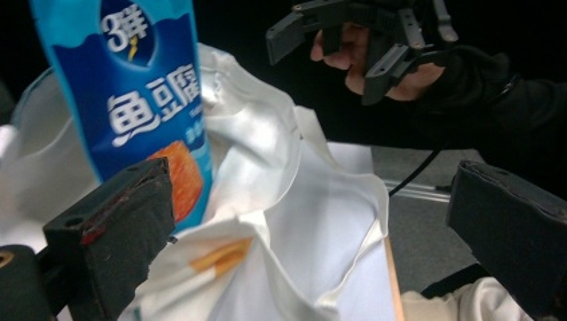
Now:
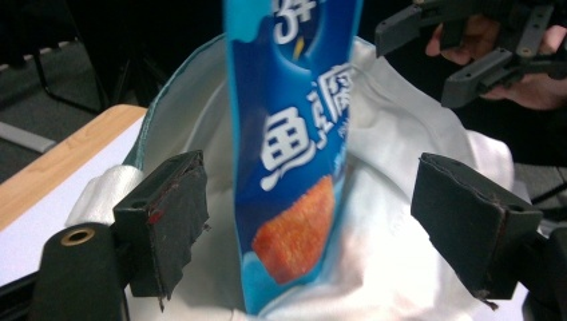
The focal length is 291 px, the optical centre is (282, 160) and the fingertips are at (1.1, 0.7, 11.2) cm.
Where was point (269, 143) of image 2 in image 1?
[118, 115]
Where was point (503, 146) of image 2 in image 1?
[312, 112]
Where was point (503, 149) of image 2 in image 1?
[312, 114]
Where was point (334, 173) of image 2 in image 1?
[188, 140]
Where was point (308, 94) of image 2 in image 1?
[147, 83]
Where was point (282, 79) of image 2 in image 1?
[121, 74]
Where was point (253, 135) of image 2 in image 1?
[96, 109]
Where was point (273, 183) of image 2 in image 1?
[123, 142]
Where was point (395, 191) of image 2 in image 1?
[257, 160]
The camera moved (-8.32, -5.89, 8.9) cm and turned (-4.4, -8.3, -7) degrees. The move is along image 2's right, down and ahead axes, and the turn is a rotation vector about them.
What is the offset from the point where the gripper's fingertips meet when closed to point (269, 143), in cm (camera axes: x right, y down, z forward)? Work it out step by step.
Match in image 1: (118, 115)
Lens distortion: small
Corrected for the turn = (118, 115) rotated by (4.4, 8.3, 7) degrees = (175, 79)
Disparity in x = 175 - 269 = -94 px
Pixels from centre = 175 - 282 = -107 px
Depth = (focal length · move right - pixels from centre · move ahead) / disparity = (291 · (-8.32) - (-107) · 8.9) / (-94) = (-2421.12 - (-952.3)) / (-94) = -1468.82 / (-94) = 15.6 cm
Right of the camera = (x - centre x) · depth / focal length = (269 - 282) · 15.6 / 291 = -0.7 cm
Down from the camera = (y - centre y) · depth / focal length = (143 - 160) · 15.6 / 291 = -0.9 cm
Offset = (right, down, depth) - fingertips = (-0.7, -0.9, 15.6) - (1.1, 0.7, 11.2) = (-1.8, -1.6, 4.4) cm
Between the fingers? no
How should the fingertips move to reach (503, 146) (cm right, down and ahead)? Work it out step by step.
Match in image 1: (312, 112)
Lens distortion: small
Corrected for the turn = (312, 112) rotated by (4.4, 8.3, 7) degrees = (364, 94)
Disparity in x = 364 - 503 = -139 px
Pixels from centre = 364 - 282 = 82 px
Depth = (focal length · move right - pixels from centre · move ahead) / disparity = (291 · (-8.32) - 82 · 8.9) / (-139) = (-2421.12 - 729.8) / (-139) = -3150.92 / (-139) = 22.7 cm
Right of the camera ≈ 17.5 cm
Down from the camera ≈ -1.1 cm
Offset = (right, down, depth) - fingertips = (17.5, -1.1, 22.7) - (1.1, 0.7, 11.2) = (16.4, -1.8, 11.5) cm
Between the fingers? no
